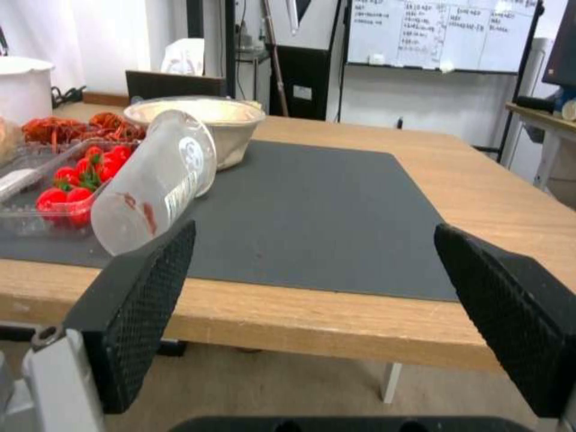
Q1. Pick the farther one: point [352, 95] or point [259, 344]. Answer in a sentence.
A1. Between point [352, 95] and point [259, 344], the more distant from the lens is point [352, 95].

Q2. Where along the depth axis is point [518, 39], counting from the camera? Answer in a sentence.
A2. The estimated depth of point [518, 39] from the camera is 2414 mm.

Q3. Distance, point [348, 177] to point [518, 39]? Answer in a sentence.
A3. Point [518, 39] lies at a distance from point [348, 177] of about 2893 mm.

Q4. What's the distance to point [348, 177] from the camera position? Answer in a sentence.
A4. Looking through the camera, point [348, 177] is about 457 mm away.

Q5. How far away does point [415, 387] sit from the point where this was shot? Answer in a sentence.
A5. From the viewpoint of this photo, point [415, 387] is 1085 mm away.

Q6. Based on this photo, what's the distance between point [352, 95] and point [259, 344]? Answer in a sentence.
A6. The segment joining point [352, 95] and point [259, 344] has a length of 2837 mm.

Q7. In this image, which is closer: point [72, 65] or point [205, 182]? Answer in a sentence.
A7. Depth-wise, of point [72, 65] and point [205, 182], the nearer is point [205, 182].

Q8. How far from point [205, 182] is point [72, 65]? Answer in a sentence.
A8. The real-world distance between point [72, 65] and point [205, 182] is approximately 727 mm.

